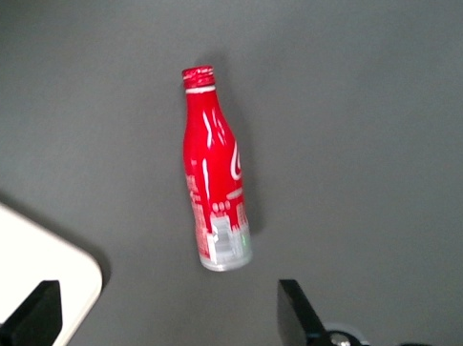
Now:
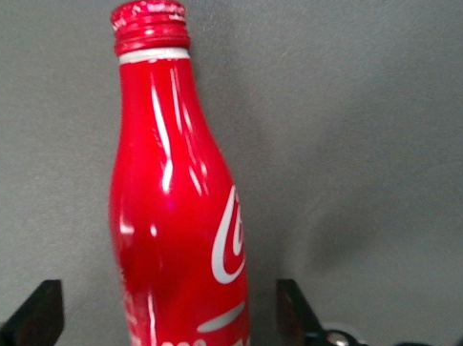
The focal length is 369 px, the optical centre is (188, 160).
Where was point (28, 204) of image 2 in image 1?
[133, 157]
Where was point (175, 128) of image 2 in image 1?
[211, 119]
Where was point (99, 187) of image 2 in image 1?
[169, 146]
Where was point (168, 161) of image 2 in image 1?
[209, 133]
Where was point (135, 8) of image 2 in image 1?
[194, 71]
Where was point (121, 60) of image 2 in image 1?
[187, 91]
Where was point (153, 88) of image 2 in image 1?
[201, 103]
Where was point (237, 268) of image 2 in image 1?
[239, 173]
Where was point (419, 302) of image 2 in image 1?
[314, 185]
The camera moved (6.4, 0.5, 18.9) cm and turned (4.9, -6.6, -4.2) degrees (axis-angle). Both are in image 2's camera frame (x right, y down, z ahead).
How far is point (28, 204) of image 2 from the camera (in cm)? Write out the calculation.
In image 1: (133, 157)
Lens distortion: small
Without the rotation = (133, 157) rotated by (-4.9, 6.6, 4.2) degrees = (175, 186)
Disparity in x = 175 - 28 = 147 px
Pixels from centre = 175 - 188 = -13 px
Depth = (focal length * move right - pixels from centre * move ahead) / disparity = (369 * 6.4 - (-13) * 18.9) / 147 = (2361.6 - (-245.7)) / 147 = 2607.3 / 147 = 17.7 cm
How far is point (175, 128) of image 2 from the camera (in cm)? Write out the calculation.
In image 1: (211, 119)
Lens distortion: small
Without the rotation = (211, 119) rotated by (-4.9, 6.6, 4.2) degrees = (256, 154)
Disparity in x = 256 - 175 = 81 px
Pixels from centre = 256 - 188 = 68 px
Depth = (focal length * move right - pixels from centre * move ahead) / disparity = (369 * 6.4 - 68 * 18.9) / 81 = (2361.6 - 1285.2) / 81 = 1076.4 / 81 = 13.3 cm
